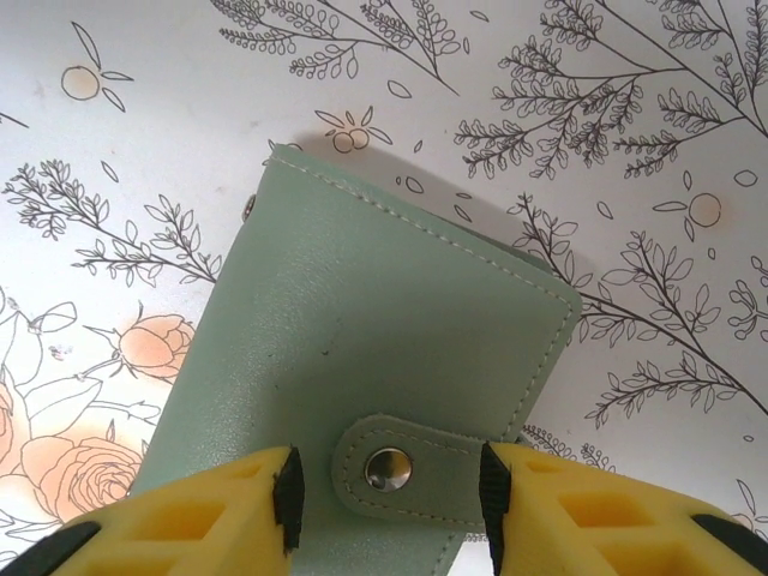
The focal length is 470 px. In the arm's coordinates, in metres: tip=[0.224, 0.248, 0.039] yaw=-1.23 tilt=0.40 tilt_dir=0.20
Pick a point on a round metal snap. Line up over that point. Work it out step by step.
Round metal snap: at (387, 469)
Going straight down, the gripper lands at: (391, 456)
Gap right in the image ≈ -0.001 m
Gap up in the image ≈ -0.003 m
Image right, in the arm's axes = (cos(yaw), sin(yaw)) = (cos(-1.23), sin(-1.23)) = (0.334, -0.942)
Image up, in the arm's axes = (-sin(yaw), cos(yaw)) = (0.942, 0.334)
Move = gap right × image right + gap up × image up = -0.001 × (0.334, -0.942) + (-0.003) × (0.942, 0.334) = (-0.003, 0.000) m
Target = tip + move = (0.224, 0.248) + (-0.003, 0.000) = (0.221, 0.248) m
Distance to move = √((-0.003)² + 0.000²) = 0.003 m
Lined up before moving (within 0.02 m)? 0.003 < 0.02, so yes
